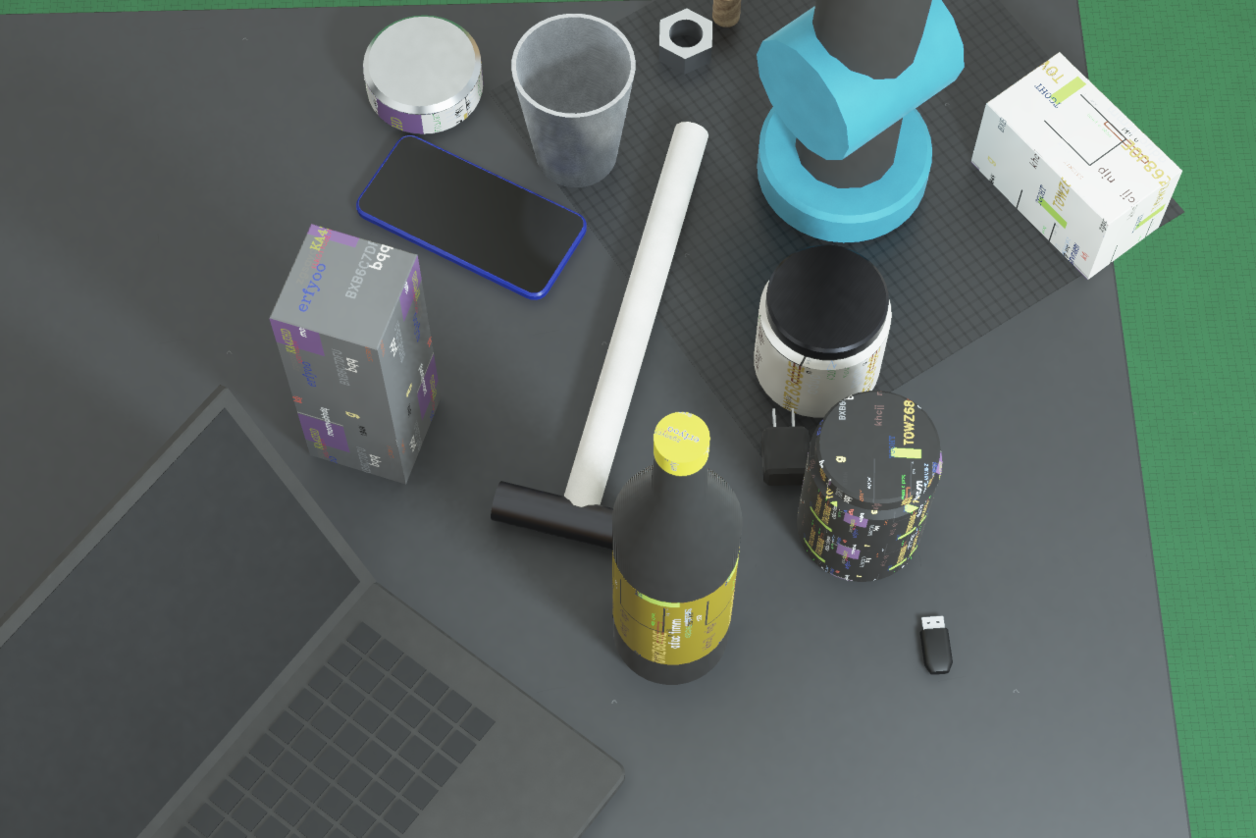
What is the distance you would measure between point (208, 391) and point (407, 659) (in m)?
0.247

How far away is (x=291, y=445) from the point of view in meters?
1.560

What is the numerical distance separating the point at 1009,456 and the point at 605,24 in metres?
0.404

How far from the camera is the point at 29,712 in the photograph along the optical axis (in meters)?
1.340

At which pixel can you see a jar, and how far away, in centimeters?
[868,486], 140.4 centimeters

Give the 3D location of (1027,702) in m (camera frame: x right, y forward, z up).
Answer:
(0.258, 1.483, -0.183)

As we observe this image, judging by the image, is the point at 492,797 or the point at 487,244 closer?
the point at 492,797

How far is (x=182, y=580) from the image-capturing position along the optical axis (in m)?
1.392

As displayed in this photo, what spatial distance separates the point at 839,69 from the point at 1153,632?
421 mm

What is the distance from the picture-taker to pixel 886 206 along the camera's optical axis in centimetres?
160.0

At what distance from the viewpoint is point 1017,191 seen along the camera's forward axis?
1.624 m

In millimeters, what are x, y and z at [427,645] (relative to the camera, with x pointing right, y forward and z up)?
(-130, 1486, -146)

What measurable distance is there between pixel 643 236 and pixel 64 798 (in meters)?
0.549

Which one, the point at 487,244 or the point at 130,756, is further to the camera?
the point at 487,244

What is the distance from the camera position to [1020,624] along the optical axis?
1.506 metres

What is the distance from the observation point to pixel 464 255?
1.613m

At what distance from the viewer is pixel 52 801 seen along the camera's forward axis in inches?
53.92

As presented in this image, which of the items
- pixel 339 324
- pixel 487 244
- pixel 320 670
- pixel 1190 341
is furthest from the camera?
pixel 1190 341
